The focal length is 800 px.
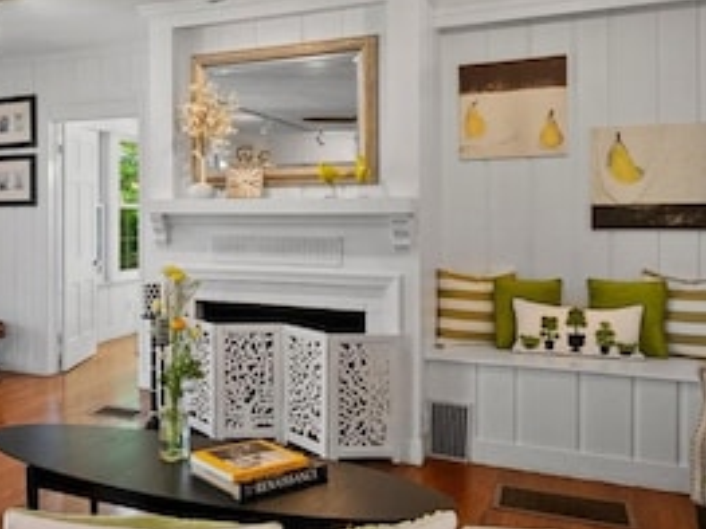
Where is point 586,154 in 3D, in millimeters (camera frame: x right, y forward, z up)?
(1167, 4642, 593)

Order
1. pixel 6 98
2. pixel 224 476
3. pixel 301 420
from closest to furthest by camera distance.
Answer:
pixel 224 476, pixel 301 420, pixel 6 98

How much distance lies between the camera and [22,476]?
11.8ft

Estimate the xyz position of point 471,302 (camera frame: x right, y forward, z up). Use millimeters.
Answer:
(576, 4555, -190)

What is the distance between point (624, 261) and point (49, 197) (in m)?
3.70

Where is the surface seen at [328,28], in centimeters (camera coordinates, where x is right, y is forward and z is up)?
(-15, 431, 126)

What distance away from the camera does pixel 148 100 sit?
456cm

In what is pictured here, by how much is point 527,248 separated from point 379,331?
1009mm

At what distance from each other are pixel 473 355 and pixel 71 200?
131 inches

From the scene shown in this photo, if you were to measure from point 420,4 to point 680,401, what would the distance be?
2176 millimetres

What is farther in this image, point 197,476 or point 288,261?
point 288,261

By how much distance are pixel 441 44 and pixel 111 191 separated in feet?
11.3

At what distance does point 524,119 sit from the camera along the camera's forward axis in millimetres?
4682

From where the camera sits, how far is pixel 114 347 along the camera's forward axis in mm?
6952

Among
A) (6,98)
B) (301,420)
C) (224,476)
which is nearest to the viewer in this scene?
(224,476)

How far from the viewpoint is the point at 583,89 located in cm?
462

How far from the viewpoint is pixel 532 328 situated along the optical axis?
443 cm

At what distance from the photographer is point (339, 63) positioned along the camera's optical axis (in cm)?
432

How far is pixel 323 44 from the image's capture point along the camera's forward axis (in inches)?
169

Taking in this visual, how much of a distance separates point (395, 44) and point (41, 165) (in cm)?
288

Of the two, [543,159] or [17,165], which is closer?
[543,159]

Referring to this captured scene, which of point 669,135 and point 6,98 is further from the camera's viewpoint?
point 6,98

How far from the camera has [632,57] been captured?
456 centimetres
